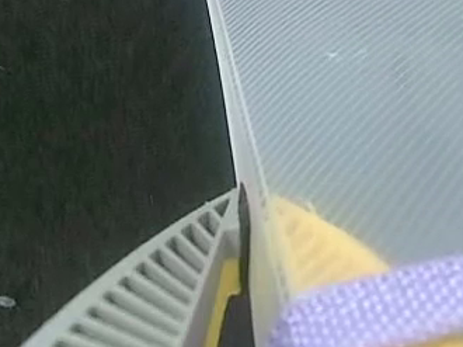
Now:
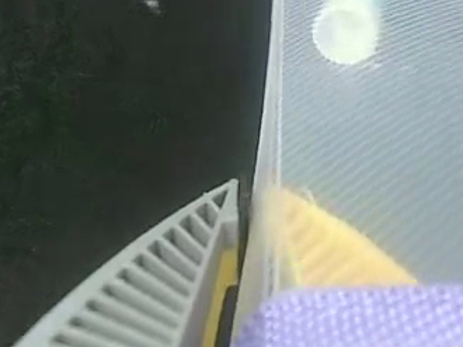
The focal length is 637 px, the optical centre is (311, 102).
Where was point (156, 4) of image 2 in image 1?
out of view
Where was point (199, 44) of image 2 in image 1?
[112, 25]
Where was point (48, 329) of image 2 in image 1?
on the gripper
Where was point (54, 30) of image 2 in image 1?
out of view
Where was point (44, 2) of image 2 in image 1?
out of view
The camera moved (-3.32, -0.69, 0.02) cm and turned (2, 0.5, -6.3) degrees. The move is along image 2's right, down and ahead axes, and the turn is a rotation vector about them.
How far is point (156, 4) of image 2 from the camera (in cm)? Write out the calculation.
Same point in image 1: out of view, so can't triangulate
Depth ≈ 25.3 cm
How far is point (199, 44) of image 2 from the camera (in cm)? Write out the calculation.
Same point in image 1: (112, 25)
Lens distortion: small
Without the rotation = (112, 25) rotated by (-2, -0.5, 6.3) degrees = (115, 26)
Shift in x = 115 - 199 = -84 px
Pixels from centre = 115 - 311 = -196 px
Depth = (focal length * move right - pixels from centre * move ahead) / shift = (637 * (-3.32) - (-196) * 0.02) / (-84) = (-2114.84 - (-3.92)) / (-84) = -2110.92 / (-84) = 25.1 cm
